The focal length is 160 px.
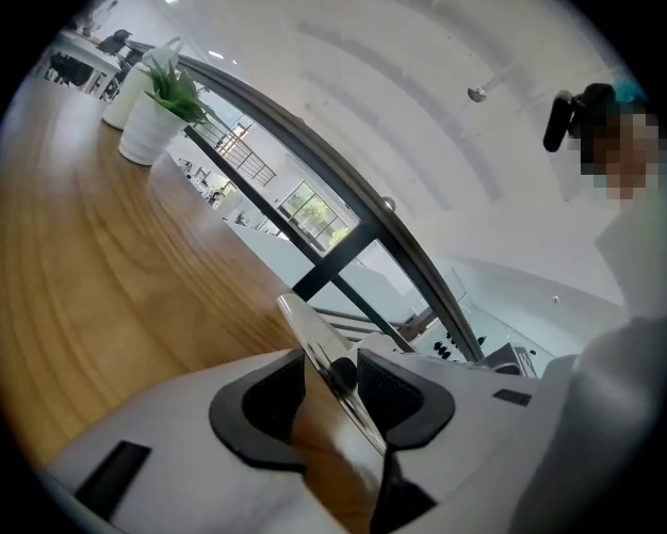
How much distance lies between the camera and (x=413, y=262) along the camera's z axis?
42.7 cm

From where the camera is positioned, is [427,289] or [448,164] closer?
[427,289]

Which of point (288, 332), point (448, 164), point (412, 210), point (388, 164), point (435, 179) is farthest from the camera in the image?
point (412, 210)

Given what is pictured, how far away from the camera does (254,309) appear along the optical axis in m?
0.181

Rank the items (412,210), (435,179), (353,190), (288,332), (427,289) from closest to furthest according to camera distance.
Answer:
1. (288,332)
2. (353,190)
3. (427,289)
4. (435,179)
5. (412,210)

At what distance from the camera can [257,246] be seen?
202.0cm

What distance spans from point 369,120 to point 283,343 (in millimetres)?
4821

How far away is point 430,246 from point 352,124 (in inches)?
151.75

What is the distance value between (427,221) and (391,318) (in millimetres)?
3563

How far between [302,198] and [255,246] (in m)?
4.472

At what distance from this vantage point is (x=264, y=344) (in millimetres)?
153

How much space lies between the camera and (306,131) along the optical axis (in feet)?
1.154

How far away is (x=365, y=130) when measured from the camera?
347.9 centimetres

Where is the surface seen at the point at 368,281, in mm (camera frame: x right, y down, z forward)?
(494, 213, 2269)

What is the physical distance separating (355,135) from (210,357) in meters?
5.457

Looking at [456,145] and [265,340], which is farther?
[456,145]

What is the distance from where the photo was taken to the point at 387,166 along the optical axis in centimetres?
406.0

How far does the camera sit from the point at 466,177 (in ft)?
8.045

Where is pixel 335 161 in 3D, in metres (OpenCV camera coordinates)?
(0.004, -0.267, 0.368)

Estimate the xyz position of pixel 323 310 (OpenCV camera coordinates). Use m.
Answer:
(-0.136, 0.588, 2.122)

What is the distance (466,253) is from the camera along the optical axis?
7.500 feet

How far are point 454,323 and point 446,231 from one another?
3.582m

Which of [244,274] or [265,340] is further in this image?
[244,274]
